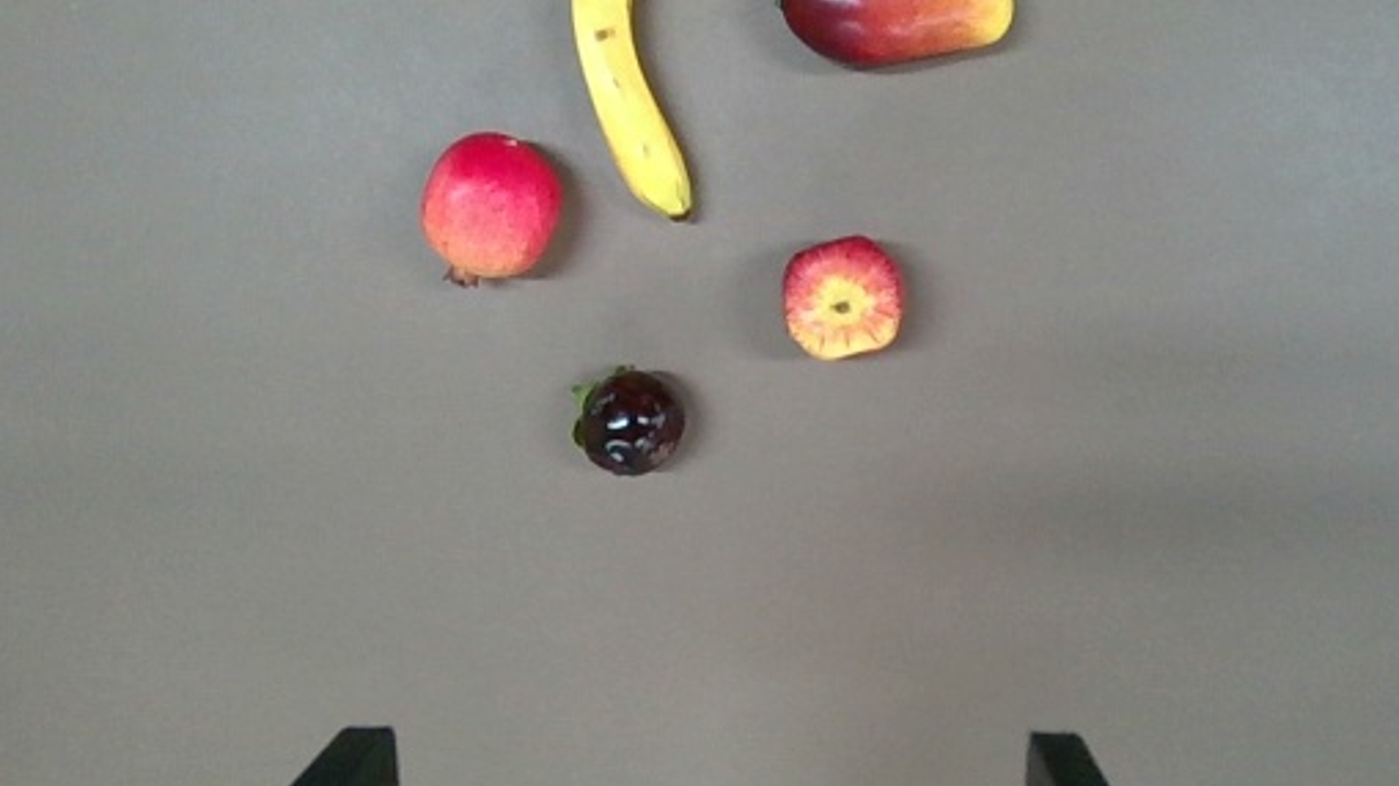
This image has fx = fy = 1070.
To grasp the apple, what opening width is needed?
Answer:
approx. 6.4cm
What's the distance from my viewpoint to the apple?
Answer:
approx. 56.4cm
